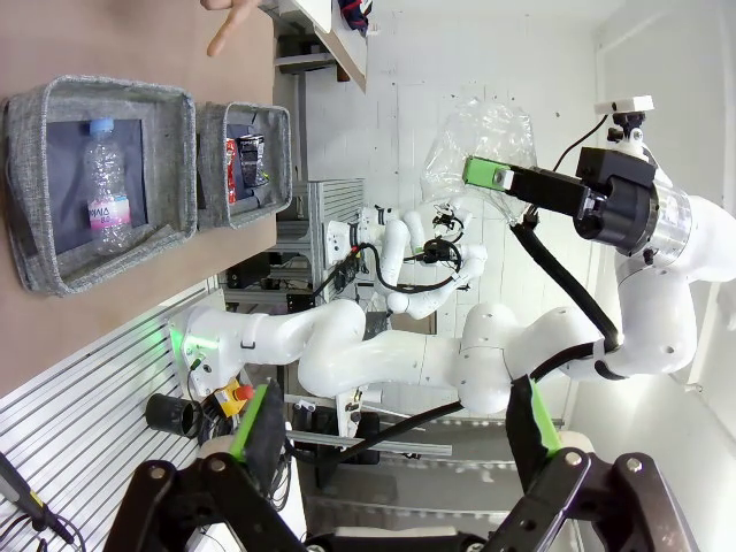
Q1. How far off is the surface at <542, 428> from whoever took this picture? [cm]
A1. ~10.7 cm

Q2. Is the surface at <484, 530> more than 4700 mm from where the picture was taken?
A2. No

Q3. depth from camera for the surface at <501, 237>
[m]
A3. ~3.533 m

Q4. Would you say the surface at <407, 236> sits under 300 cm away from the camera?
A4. Yes

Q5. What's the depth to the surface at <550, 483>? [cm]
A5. ~8.5 cm

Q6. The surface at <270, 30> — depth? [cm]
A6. ~89.7 cm

